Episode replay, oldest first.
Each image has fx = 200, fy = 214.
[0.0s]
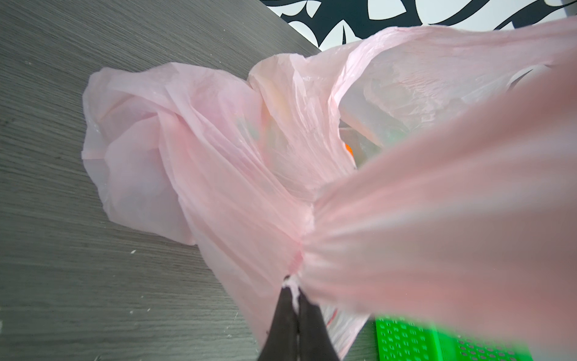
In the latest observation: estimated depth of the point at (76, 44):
20.7 cm
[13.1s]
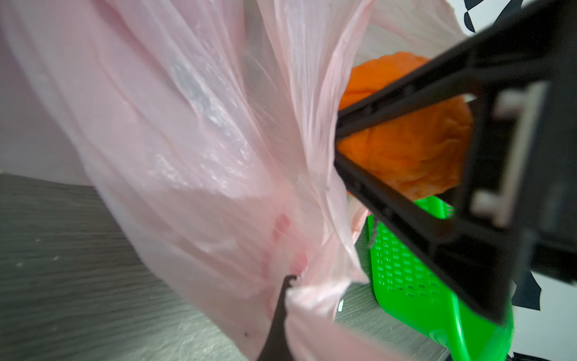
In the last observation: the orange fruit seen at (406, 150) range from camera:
8.6 cm
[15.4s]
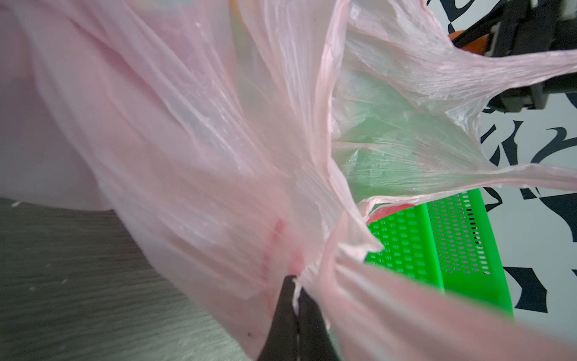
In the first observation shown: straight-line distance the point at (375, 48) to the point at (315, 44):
44.3 cm
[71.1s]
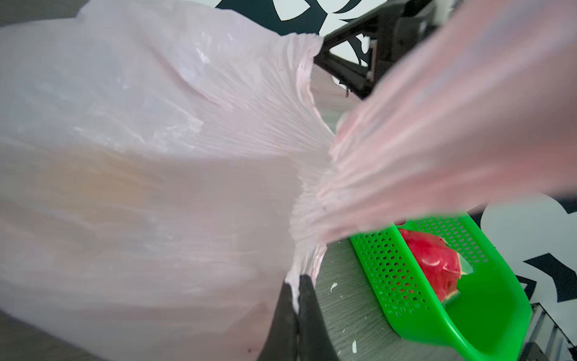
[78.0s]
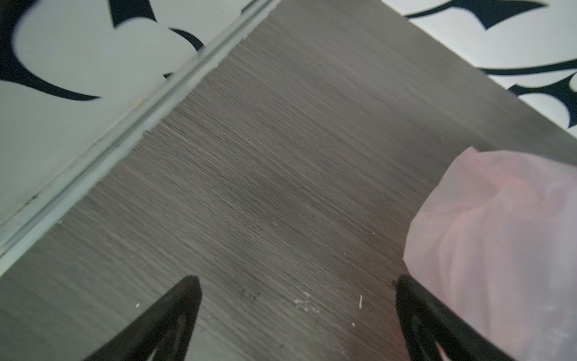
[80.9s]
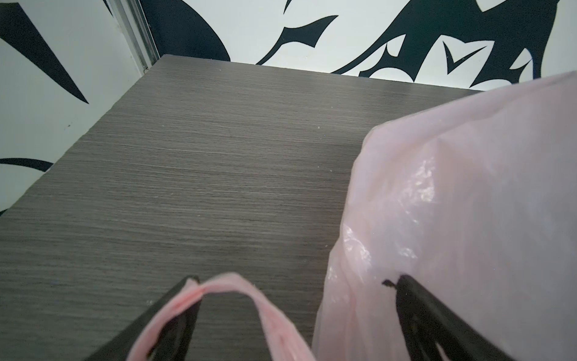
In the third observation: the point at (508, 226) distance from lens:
56.7 cm
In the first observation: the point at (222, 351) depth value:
18.8 cm
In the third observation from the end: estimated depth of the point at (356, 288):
28.7 cm
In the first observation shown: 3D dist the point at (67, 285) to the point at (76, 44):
21.5 cm
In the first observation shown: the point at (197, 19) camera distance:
31.4 cm
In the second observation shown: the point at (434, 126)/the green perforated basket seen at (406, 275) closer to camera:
the point at (434, 126)
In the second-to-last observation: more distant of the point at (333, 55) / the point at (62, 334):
the point at (333, 55)
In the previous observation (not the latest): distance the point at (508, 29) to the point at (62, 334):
57.2 cm
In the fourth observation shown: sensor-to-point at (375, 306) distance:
28.4 cm
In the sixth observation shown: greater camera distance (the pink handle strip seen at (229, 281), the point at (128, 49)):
the point at (128, 49)
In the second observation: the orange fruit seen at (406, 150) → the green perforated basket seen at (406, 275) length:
18.6 cm
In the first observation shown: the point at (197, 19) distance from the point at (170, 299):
36.1 cm
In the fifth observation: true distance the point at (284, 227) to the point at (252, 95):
13.8 cm
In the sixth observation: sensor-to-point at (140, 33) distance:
34.6 cm
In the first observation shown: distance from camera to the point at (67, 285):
15.1 cm
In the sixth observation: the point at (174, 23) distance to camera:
34.3 cm
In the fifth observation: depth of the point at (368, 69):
27.1 cm
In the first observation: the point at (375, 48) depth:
15.6 cm
